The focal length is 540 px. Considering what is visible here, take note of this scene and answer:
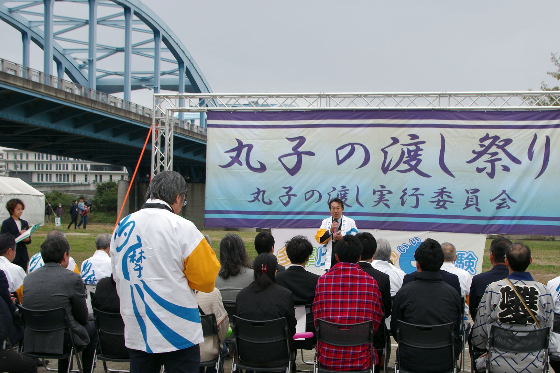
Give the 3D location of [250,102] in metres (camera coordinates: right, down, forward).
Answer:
(-0.42, -1.23, 8.06)

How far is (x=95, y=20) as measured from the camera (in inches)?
1416

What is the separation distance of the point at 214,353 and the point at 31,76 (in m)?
18.3

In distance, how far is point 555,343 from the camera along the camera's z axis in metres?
3.78

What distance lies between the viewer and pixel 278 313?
149 inches

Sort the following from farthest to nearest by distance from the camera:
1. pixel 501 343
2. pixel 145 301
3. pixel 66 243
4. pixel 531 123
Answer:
pixel 531 123
pixel 66 243
pixel 501 343
pixel 145 301

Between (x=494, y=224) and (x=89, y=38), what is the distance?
33.7 m

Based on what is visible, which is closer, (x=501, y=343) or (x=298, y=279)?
(x=501, y=343)

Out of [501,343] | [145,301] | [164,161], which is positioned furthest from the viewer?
[164,161]

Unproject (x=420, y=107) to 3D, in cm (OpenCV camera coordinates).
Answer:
(192, -108, 730)

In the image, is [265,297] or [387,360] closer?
[265,297]

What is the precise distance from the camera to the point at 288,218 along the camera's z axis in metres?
7.81

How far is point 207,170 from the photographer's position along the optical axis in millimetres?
8053

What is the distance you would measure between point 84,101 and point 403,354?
66.9ft

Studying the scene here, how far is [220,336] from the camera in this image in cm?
378

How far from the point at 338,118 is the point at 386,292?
394 cm

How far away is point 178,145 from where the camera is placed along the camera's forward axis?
3088 centimetres

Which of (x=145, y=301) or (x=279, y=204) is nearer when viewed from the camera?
(x=145, y=301)

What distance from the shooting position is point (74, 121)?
23817 millimetres

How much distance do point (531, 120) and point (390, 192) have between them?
6.92 ft

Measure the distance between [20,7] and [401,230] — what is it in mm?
35138

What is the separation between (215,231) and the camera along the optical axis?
2854 cm

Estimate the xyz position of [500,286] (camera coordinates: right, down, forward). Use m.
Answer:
(1.49, 0.68, 3.51)
